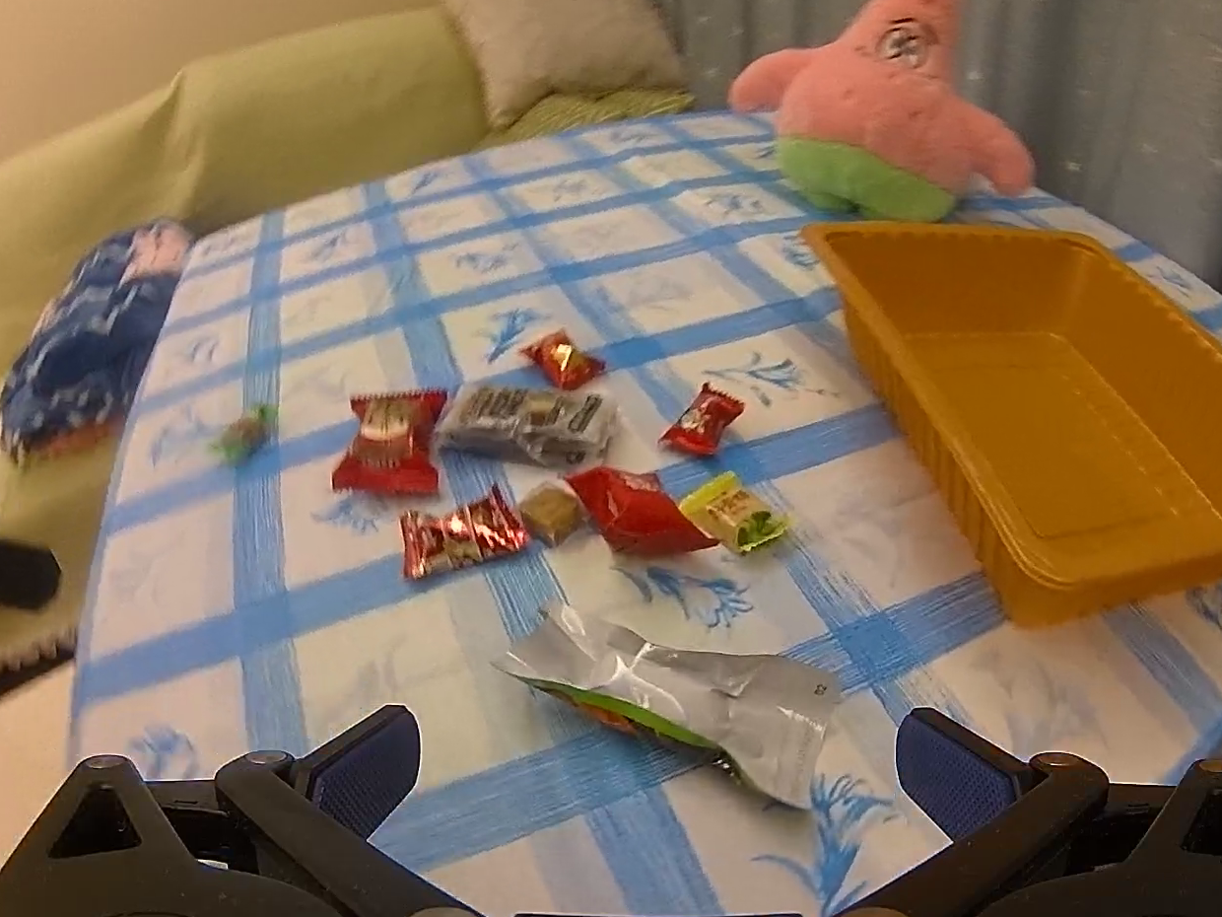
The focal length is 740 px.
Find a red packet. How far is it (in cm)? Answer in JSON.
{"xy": [635, 516], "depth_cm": 28.3}
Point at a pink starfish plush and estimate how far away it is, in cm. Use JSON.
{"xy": [875, 128], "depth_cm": 47.7}
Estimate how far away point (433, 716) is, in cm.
25.8
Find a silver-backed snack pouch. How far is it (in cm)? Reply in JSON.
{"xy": [760, 716], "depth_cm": 22.8}
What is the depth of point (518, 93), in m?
1.201
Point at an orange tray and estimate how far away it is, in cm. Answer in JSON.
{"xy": [1100, 449], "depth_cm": 34.9}
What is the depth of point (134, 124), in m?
1.024
